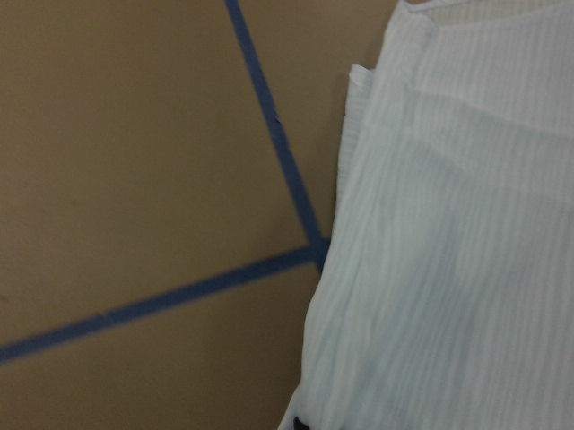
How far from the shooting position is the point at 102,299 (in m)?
0.237

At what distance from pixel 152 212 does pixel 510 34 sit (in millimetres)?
262

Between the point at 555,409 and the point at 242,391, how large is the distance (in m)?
0.149

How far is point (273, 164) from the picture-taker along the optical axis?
0.260 metres

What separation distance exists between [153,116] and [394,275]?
7.35 inches

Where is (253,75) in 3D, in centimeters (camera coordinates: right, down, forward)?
(-2.3, -9.7, 28.6)

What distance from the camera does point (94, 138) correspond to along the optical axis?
0.915ft

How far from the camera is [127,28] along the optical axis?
1.035 feet

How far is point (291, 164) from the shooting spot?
10.19 inches

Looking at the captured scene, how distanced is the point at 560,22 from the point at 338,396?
280 millimetres

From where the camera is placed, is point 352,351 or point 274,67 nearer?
point 352,351

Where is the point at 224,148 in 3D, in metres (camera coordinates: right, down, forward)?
(-0.040, -0.044, 0.267)

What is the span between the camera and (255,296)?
231 mm

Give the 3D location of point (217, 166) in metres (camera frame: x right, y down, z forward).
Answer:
(-0.044, -0.032, 0.262)

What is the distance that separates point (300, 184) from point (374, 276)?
71 mm

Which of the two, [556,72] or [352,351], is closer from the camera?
[352,351]

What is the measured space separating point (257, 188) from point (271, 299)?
0.068 metres

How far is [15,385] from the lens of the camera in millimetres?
225

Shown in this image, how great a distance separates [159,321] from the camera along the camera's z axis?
231 millimetres

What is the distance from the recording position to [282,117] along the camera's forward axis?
27.2 centimetres

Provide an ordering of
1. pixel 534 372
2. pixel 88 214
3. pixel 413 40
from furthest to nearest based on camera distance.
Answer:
pixel 413 40, pixel 88 214, pixel 534 372

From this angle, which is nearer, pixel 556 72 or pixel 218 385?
pixel 218 385

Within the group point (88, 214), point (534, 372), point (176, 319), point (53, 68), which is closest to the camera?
point (534, 372)
